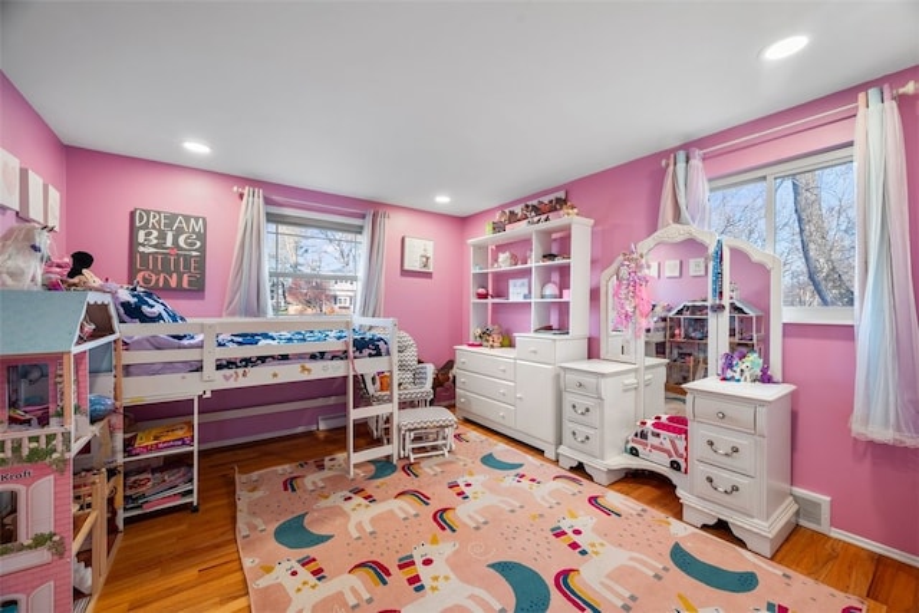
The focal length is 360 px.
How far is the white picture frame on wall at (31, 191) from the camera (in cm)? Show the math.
Edge pixels: (32, 170), (31, 221)
Real size ≈ 29.3 cm
Size in the image = √((32 − 31)² + (221 − 170)²) = 51 px
Depth = focal length × real size ÷ size in the image = 360 × 29.3 ÷ 51 = 206.8 cm
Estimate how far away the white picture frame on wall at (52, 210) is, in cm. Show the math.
Edge pixels: (52, 185), (52, 229)
Real size ≈ 29.2 cm
Size in the image = 229 − 185 = 44 px
Depth = focal length × real size ÷ size in the image = 360 × 29.2 ÷ 44 = 238.9 cm
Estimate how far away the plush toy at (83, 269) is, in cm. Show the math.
Edge pixels: (62, 281), (101, 281)
Real size ≈ 21.2 cm
Size in the image = 101 − 62 = 39 px
Depth = focal length × real size ÷ size in the image = 360 × 21.2 ÷ 39 = 195.7 cm
